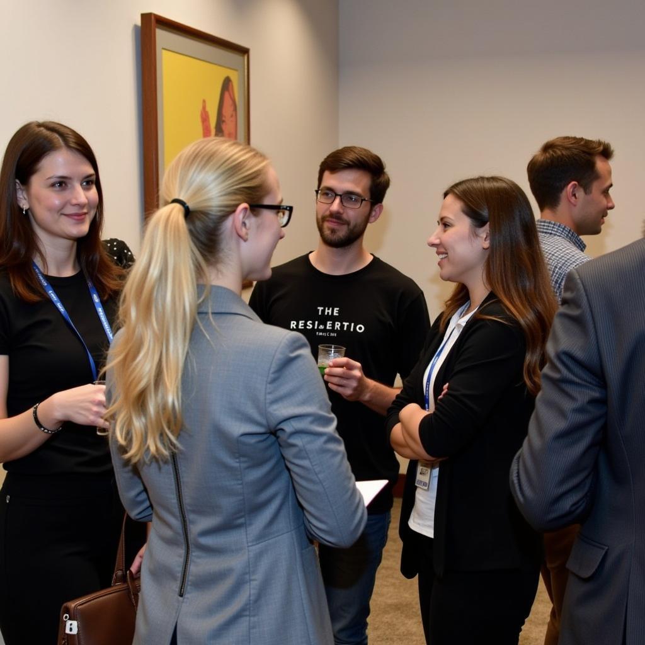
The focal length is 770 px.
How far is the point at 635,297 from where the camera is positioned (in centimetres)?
127

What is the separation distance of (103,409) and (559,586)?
183 cm

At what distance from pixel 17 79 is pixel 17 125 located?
5.9 inches

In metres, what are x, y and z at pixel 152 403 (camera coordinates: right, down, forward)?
(-0.29, 0.14, 1.29)

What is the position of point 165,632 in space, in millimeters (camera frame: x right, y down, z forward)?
(-280, 553, 1366)

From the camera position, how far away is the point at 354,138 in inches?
201

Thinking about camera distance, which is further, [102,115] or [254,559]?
[102,115]

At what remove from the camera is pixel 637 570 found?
128 centimetres

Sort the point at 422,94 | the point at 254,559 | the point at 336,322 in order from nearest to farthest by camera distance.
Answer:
the point at 254,559 < the point at 336,322 < the point at 422,94

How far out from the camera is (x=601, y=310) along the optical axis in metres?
1.28

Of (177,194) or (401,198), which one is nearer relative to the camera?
(177,194)

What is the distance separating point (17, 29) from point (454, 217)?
61.9 inches

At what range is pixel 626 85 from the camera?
4559mm

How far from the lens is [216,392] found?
1.29m

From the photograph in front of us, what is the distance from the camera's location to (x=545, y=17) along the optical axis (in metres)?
4.65

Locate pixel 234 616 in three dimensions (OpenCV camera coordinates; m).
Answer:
(-0.15, 0.51, 1.32)

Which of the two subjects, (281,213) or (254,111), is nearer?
(281,213)

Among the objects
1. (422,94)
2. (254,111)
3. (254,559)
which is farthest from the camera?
(422,94)

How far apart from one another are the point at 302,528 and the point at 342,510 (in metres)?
0.11

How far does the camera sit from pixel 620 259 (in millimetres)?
1302

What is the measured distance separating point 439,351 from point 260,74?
2.56 metres

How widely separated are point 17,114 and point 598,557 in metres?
2.16

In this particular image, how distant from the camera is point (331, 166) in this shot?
2613 millimetres
